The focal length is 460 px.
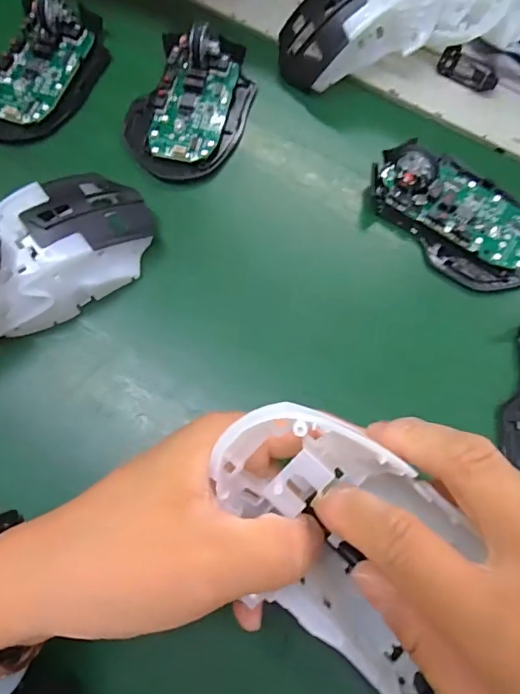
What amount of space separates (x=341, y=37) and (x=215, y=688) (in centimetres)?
37.3

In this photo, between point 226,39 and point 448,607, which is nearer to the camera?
point 448,607

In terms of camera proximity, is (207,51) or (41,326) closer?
(41,326)

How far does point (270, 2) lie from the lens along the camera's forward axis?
13.58 inches

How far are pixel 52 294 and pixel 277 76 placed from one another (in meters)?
0.214

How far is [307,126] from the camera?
312 mm

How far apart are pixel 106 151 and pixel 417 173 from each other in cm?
19.1

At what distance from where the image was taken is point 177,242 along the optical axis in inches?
11.02

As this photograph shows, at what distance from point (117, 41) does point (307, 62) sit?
0.135m

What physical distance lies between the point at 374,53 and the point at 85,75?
7.63 inches

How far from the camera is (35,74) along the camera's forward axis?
30.6 centimetres

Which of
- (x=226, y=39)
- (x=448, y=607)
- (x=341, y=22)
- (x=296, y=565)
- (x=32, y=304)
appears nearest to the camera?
(x=448, y=607)

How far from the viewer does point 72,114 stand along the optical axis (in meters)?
0.306

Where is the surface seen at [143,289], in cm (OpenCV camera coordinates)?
(-6.8, -3.3, 27.0)

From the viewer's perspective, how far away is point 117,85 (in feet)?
1.024

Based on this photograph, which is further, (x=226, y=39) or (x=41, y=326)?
(x=226, y=39)

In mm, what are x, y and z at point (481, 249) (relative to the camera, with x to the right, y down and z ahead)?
(129, -57, 270)

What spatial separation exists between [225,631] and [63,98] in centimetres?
33.7

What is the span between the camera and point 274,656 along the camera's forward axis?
0.239 metres

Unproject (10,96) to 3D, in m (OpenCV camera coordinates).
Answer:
(-0.161, -0.162, 0.300)

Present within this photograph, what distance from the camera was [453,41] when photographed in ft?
0.991

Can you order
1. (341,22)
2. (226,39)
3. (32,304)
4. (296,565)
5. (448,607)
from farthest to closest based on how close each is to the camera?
(226,39)
(341,22)
(32,304)
(296,565)
(448,607)

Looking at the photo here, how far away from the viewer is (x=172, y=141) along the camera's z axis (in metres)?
0.291
